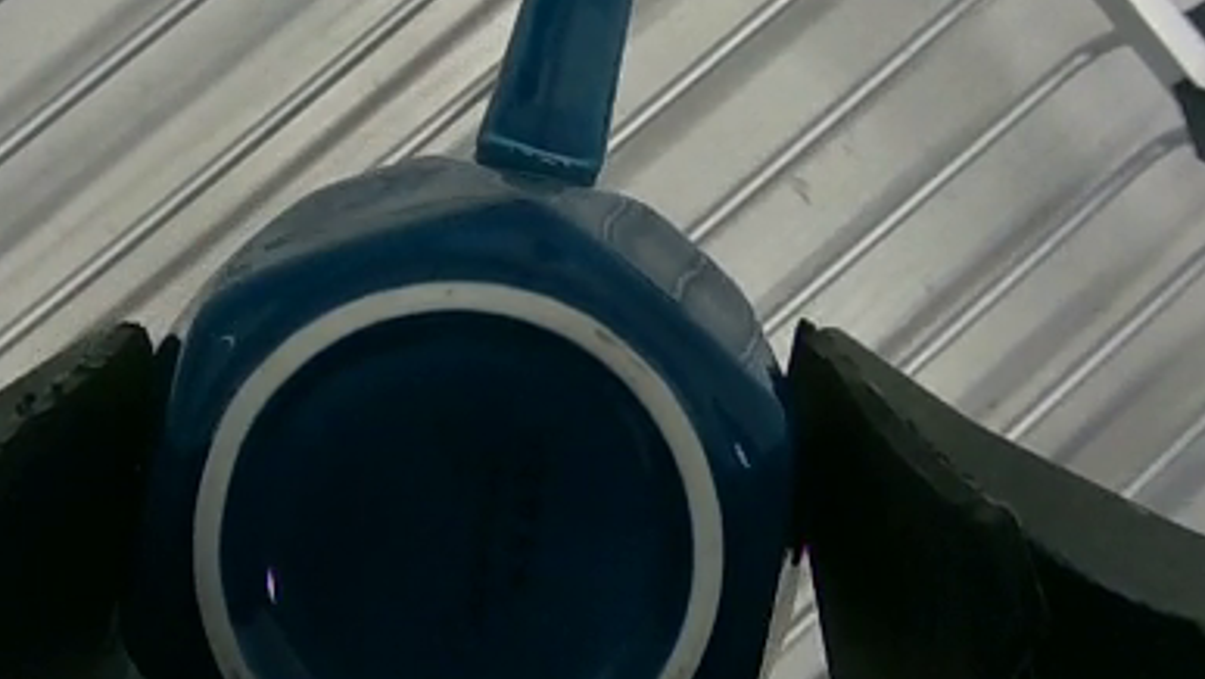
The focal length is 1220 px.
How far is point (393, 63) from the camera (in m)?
0.275
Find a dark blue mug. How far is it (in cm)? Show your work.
Location: (462, 584)
Edge pixels: (138, 553), (757, 324)
Size in the image = sqrt((757 - 138)^2 + (553 - 324)^2) = 660 px
Actual size ≈ 6.6 cm
Depth = focal length * actual size / size in the image = 1220 * 6.6 / 660 = 12.2 cm
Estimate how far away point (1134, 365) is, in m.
0.288
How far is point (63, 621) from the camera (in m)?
0.114
